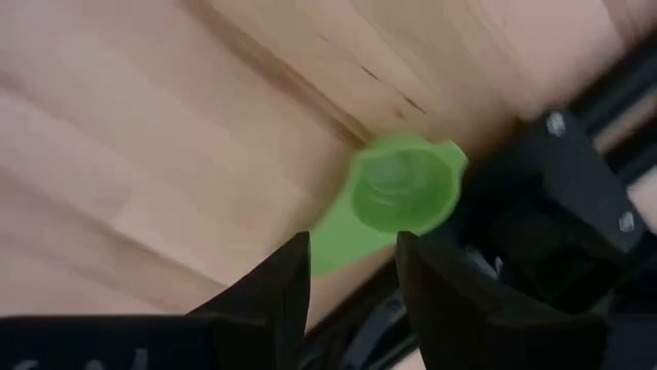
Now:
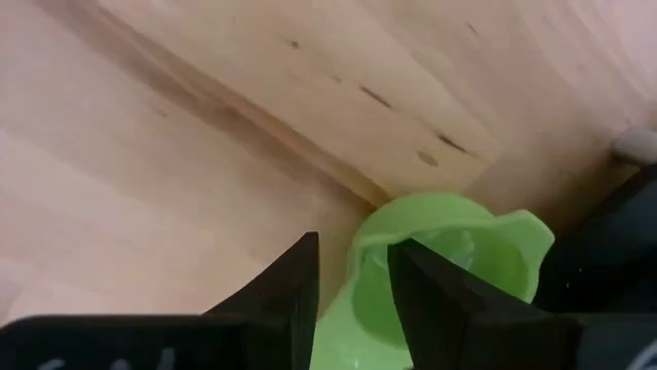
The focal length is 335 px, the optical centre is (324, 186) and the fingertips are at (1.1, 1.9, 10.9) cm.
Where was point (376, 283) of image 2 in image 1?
[363, 190]
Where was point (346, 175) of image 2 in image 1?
[348, 121]
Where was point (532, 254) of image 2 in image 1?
[453, 166]
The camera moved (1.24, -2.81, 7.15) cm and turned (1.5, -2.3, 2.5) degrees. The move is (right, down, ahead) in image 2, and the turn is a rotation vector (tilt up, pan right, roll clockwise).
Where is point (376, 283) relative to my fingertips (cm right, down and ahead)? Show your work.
In image 1: (363, 190)
Lens distortion: small
Corrected for the turn = (363, 190) rotated by (-1.5, 2.3, -2.5) degrees = (377, 197)
Disparity in y = 197 - 283 = -86 px
Pixels from centre = 197 - 186 = 11 px
Depth = (focal length · move down - pixels from centre · move ahead) / disparity = (335 · (-2.81) - 11 · 7.15) / (-86) = (-941.35 - 78.65) / (-86) = -1020 / (-86) = 11.9 cm
Right of the camera = (x - centre x) · depth / focal length = (376 - 324) · 11.9 / 335 = 1.8 cm
Down from the camera = (y - centre y) · depth / focal length = (283 - 186) · 11.9 / 335 = 3.4 cm
Offset = (right, down, depth) - fingertips = (1.8, 3.4, 11.9) - (1.1, 1.9, 10.9) = (0.7, 1.5, 1.0) cm
Would the fingertips close on that exact spot? no
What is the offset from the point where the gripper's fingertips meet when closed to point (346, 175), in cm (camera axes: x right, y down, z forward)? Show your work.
In image 1: (348, 121)
Lens distortion: small
Corrected for the turn = (348, 121) rotated by (-1.5, 2.3, -2.5) degrees = (359, 129)
Disparity in y = 129 - 175 = -46 px
Pixels from centre = 129 - 186 = -57 px
Depth = (focal length · move down - pixels from centre · move ahead) / disparity = (335 · (-2.81) - (-57) · 7.15) / (-46) = (-941.35 - (-407.55)) / (-46) = -533.8 / (-46) = 11.6 cm
Right of the camera = (x - centre x) · depth / focal length = (346 - 324) · 11.6 / 335 = 0.8 cm
Down from the camera = (y - centre y) · depth / focal length = (175 - 186) · 11.6 / 335 = -0.4 cm
Offset = (right, down, depth) - fingertips = (0.8, -0.4, 11.6) - (1.1, 1.9, 10.9) = (-0.3, -2.3, 0.7) cm
Would the fingertips close on that exact spot? no
